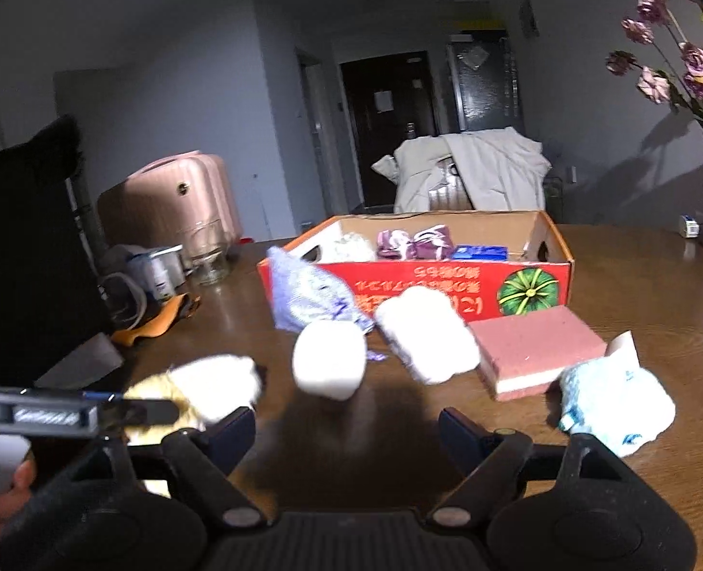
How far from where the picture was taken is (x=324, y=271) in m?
0.34

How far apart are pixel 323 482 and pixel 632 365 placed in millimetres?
246

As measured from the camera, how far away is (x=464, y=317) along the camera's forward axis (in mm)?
340

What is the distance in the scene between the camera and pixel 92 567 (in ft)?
0.10

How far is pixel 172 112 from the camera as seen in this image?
8.987 ft

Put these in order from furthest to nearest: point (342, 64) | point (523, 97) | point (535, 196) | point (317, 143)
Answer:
point (342, 64)
point (317, 143)
point (523, 97)
point (535, 196)

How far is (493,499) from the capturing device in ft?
0.19

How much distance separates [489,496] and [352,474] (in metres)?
0.17

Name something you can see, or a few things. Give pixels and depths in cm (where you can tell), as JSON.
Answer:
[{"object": "glass jar", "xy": [210, 252]}, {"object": "pink suitcase", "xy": [169, 197], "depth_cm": 65.1}, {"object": "appliance", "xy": [155, 269], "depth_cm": 53.2}, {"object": "red cardboard box", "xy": [444, 286], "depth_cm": 33.4}, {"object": "orange cloth", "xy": [155, 324], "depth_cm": 46.8}, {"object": "draped chair", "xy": [472, 168], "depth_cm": 113.2}]

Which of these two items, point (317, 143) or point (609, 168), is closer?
point (609, 168)

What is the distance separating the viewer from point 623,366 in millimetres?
202

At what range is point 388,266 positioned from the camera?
0.35m

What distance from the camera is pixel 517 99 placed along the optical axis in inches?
100.71

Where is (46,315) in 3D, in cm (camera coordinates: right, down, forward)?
(-43.7, 2.6, 37.2)

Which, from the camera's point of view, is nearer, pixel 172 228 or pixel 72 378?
pixel 72 378

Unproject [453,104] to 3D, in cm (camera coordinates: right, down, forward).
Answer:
(136.4, -249.1, 427.5)

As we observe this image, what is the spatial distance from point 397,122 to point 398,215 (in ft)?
15.02

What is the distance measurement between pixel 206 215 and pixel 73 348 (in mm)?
365
